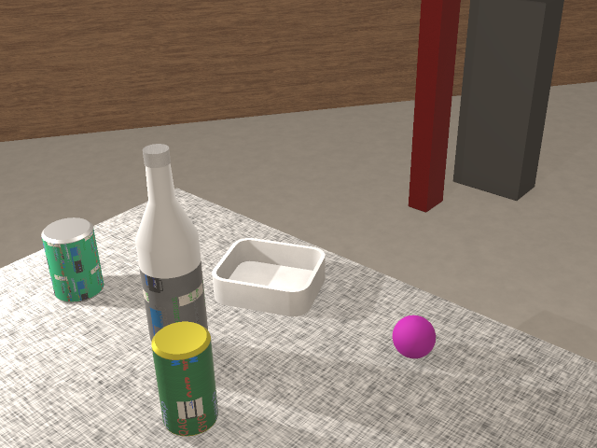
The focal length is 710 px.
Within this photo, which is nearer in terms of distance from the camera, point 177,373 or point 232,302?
point 177,373

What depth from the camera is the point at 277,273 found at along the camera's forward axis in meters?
1.12

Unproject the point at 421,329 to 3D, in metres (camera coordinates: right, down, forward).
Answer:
(0.157, 0.136, 0.908)

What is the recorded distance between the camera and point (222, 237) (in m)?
1.23

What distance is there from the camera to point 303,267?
3.697 ft

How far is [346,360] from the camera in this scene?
3.074 ft

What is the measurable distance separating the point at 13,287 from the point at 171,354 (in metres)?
0.46

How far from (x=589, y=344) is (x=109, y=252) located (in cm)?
182.1

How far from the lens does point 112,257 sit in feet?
3.86

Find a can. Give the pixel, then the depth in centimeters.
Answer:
[186,378], 77.9 centimeters

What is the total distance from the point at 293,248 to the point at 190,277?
28.5 centimetres

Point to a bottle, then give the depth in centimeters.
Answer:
[168,250], 82.8 centimeters

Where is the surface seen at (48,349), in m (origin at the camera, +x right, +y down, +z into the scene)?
(-0.342, 0.172, 0.970)

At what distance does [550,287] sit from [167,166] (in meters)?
2.23

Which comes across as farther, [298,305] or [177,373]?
[298,305]

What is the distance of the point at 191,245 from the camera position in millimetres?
845

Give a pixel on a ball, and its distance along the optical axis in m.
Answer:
(413,337), 0.905 m

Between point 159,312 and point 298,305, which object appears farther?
point 298,305

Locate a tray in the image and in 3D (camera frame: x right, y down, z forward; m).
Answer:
(270, 272), at (-0.044, 0.076, 1.123)

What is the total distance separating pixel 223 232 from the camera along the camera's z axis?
1.24 meters

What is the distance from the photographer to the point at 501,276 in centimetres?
278.1
